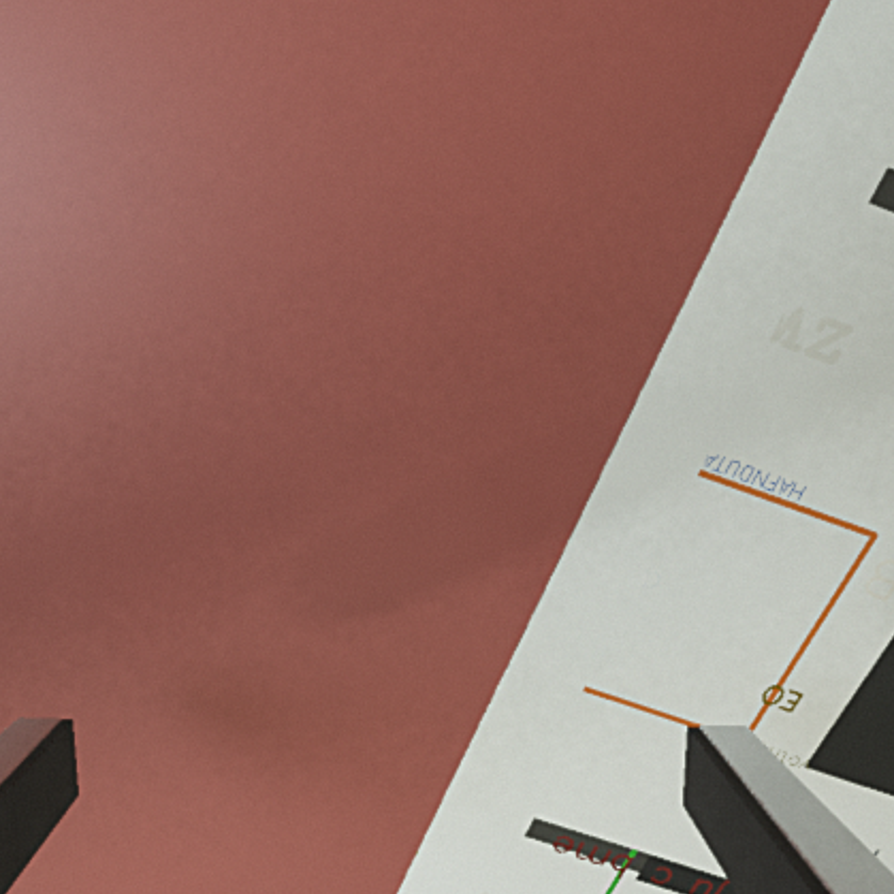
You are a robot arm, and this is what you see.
What is the projected distance from the fingertips to the sheet of paper at (799, 543) along the approach direction? Answer in a sentence.
Answer: Projected onto the approach axis, the distance from the fingertips to the sheet of paper at (799, 543) comes to 25mm.
Determine whether the sheet of paper at (799, 543) is positioned to the right of the gripper in the frame. (yes/no)
Answer: Yes.
How should the jaws travel relative to themselves to get to point (154, 867)? Answer in a sentence.
Answer: The fingertips will meet point (154, 867) after a gripper-frame move of 56mm left, 52mm down and 40mm forward.
I need the approach-axis distance from the fingertips to point (233, 141). Answer in a sentence.
Answer: Along where the gripper points, the separation between its tips and point (233, 141) is 11mm.
left or right of the gripper, point (233, 141)? Answer in a sentence.
Answer: To bring the tool in line with point (233, 141), nudge it left.
Where does the sheet of paper at (799, 543) lie vertically with respect to the gripper's line of approach, according to the wrist camera? Answer in a sentence.
Answer: On the wrist cam picture, the sheet of paper at (799, 543) is away from where the fingers aim, vertically, by 35mm up.
